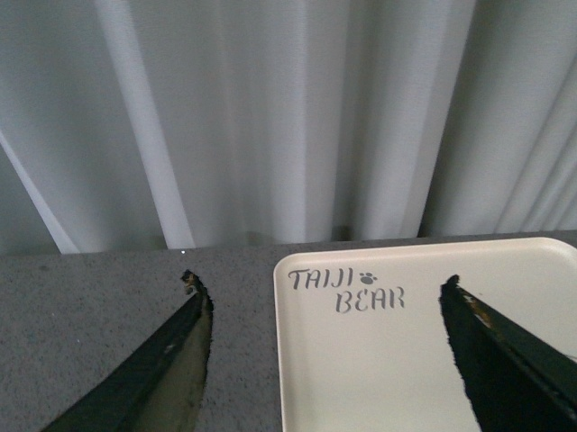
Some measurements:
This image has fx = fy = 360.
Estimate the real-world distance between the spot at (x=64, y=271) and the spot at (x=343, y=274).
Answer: Roughly 14.0 inches in a straight line.
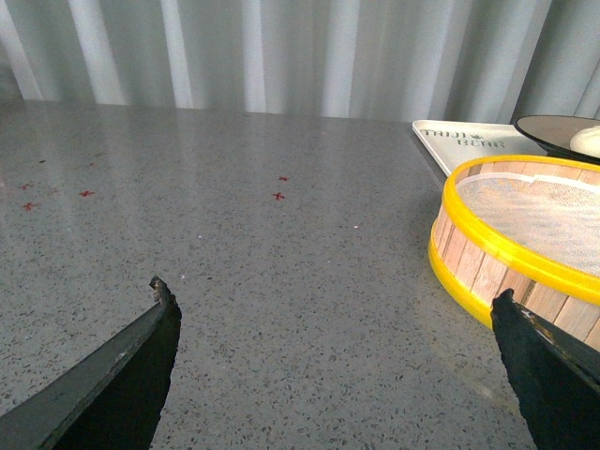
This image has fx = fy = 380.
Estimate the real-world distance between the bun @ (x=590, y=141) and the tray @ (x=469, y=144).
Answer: Roughly 7.1 inches in a straight line.
